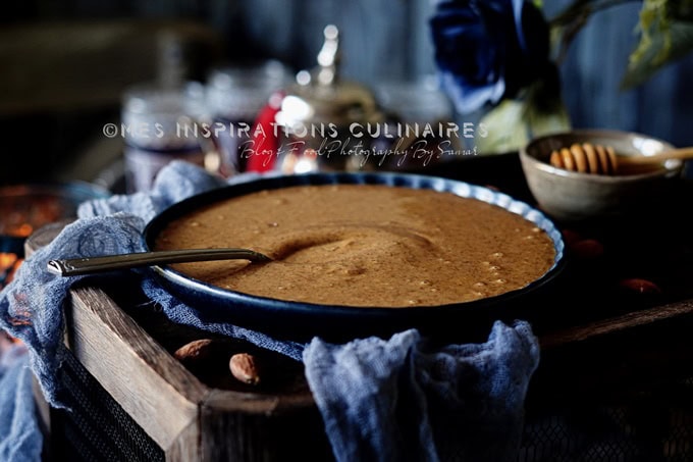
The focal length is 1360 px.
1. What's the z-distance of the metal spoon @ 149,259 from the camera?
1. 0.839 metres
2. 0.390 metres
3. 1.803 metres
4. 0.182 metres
1
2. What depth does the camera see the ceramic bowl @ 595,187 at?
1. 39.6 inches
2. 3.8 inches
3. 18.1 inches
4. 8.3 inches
1
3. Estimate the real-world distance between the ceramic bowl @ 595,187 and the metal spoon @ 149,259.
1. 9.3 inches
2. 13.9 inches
2
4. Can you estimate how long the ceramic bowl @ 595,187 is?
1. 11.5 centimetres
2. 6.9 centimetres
1
